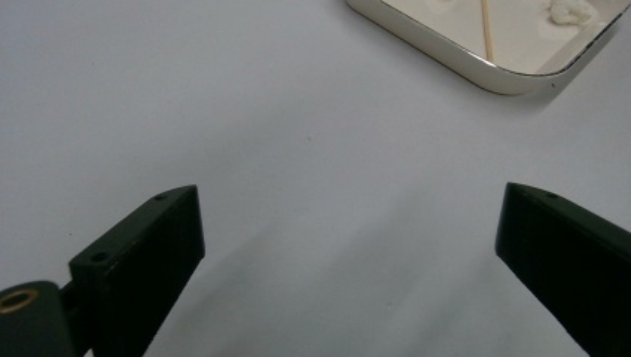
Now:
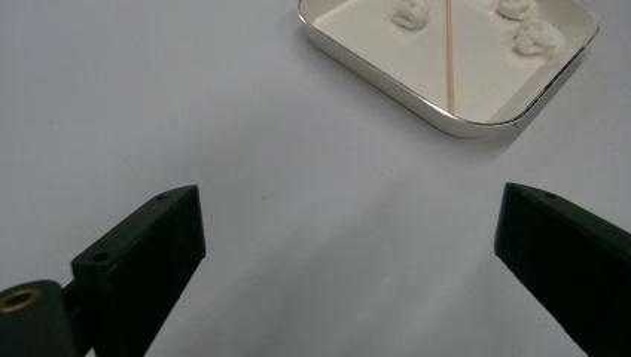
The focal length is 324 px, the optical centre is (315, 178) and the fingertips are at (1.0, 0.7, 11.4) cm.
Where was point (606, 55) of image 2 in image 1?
out of view
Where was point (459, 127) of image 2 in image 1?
[498, 78]
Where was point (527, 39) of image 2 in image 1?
[563, 7]
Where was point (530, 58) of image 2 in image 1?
[564, 28]
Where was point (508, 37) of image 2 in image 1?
[541, 8]
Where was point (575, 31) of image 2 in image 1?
[604, 6]
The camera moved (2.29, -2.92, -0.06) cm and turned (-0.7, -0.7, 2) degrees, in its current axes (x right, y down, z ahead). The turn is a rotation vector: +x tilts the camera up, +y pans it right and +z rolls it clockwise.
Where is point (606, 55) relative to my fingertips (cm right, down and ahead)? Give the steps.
Same point in image 1: out of view, so can't triangulate
Depth ≈ 21.1 cm
Right of the camera ≈ 19.1 cm
Down from the camera ≈ -8.1 cm
Offset = (right, down, depth) - fingertips = (19.1, -8.1, 21.1) - (1.0, 0.7, 11.4) = (18.1, -8.8, 9.7) cm
Would closing now pinch that exact spot? no
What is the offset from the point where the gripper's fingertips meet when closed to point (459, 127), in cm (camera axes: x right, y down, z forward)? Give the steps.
Same point in image 1: (498, 78)
Lens distortion: small
Corrected for the turn = (498, 78) rotated by (0.7, 0.7, -2) degrees = (500, 66)
Disparity in y = 66 - 127 = -61 px
Pixels from centre = 66 - 178 = -112 px
Depth = (focal length × move down - pixels from centre × move ahead) / disparity = (324 × (-2.92) - (-112) × (-0.06)) / (-61) = (-946.08 - 6.72) / (-61) = -952.8 / (-61) = 15.6 cm
Right of the camera = (x - centre x) × depth / focal length = (459 - 315) × 15.6 / 324 = 6.9 cm
Down from the camera = (y - centre y) × depth / focal length = (127 - 178) × 15.6 / 324 = -2.5 cm
Offset = (right, down, depth) - fingertips = (6.9, -2.5, 15.6) - (1.0, 0.7, 11.4) = (5.9, -3.2, 4.2) cm
Would closing now pinch that exact spot? no
